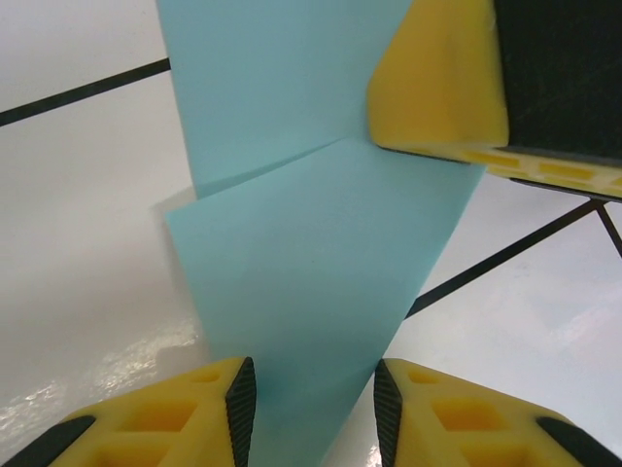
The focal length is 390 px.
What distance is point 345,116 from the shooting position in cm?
12.6

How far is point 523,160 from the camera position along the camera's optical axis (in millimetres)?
65

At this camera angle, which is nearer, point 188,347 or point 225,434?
point 225,434

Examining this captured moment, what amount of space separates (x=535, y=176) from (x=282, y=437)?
93 millimetres

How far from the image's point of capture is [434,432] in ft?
0.198

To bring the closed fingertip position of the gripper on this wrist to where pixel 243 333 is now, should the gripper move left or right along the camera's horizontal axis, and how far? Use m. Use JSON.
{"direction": "left", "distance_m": 0.020}

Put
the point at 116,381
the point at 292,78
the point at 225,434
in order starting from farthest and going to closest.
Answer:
1. the point at 292,78
2. the point at 116,381
3. the point at 225,434

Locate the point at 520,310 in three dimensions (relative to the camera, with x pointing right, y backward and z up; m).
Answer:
(0.070, -0.127, -0.025)

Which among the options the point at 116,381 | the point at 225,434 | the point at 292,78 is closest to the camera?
the point at 225,434

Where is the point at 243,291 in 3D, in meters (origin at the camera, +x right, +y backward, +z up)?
(-0.019, -0.112, -0.016)

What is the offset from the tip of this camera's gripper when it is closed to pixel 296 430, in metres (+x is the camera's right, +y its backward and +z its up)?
(-0.005, -0.014, -0.021)

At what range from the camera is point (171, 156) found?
114mm

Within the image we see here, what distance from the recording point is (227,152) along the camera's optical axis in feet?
0.384

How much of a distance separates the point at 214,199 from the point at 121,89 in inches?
1.70

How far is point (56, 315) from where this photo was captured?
10.2 cm

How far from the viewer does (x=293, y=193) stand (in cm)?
11.9

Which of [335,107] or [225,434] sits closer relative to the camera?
[225,434]

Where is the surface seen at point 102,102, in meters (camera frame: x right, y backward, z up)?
(-0.061, -0.112, 0.039)

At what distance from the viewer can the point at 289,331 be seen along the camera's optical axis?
0.112m

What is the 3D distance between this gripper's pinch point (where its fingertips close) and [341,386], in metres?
0.022

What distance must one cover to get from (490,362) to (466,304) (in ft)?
0.065

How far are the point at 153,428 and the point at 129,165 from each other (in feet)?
0.237

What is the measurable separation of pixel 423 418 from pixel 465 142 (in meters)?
0.046

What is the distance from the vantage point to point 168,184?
0.112 m

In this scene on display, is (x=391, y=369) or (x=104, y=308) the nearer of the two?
(x=391, y=369)

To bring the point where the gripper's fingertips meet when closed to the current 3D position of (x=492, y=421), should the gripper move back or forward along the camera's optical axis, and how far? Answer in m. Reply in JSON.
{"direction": "back", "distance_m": 0.026}
